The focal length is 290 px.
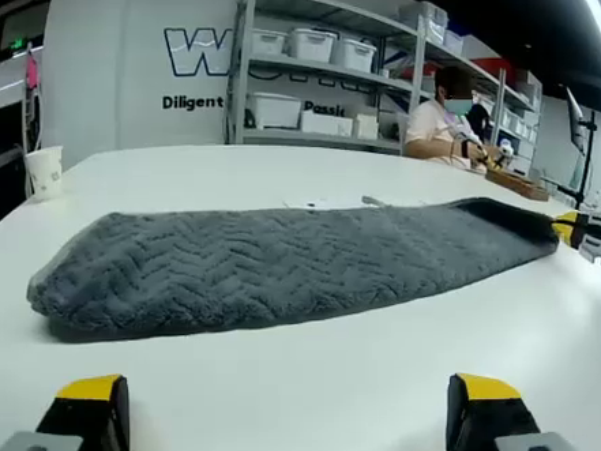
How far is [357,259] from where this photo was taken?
0.244 meters

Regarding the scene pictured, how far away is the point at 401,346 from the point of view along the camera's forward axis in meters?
0.164

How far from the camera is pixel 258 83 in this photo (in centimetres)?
236.8

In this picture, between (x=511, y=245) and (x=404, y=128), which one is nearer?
(x=511, y=245)

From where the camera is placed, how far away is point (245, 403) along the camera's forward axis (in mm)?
116

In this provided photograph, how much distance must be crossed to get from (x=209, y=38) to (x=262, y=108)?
0.874 meters

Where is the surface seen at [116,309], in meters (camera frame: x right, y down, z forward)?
(-0.111, 0.049, 0.143)

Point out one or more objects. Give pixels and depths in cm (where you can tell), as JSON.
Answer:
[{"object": "grey herringbone towel", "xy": [281, 260], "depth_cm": 22.7}, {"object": "seated person", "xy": [444, 117], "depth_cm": 140.6}, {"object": "paper cup", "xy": [44, 172]}]

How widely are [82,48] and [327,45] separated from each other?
1.941m

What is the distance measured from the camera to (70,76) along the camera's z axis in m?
1.504

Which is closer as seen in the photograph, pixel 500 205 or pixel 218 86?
pixel 500 205

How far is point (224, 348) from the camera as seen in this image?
0.150 metres

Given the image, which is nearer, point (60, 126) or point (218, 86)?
point (60, 126)

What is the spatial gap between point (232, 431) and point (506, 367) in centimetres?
18.1

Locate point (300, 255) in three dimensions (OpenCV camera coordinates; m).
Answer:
(0.000, 0.025, 0.238)

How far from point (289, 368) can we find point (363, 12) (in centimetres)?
256.3

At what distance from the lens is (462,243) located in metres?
0.324

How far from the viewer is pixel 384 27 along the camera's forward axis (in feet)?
6.959
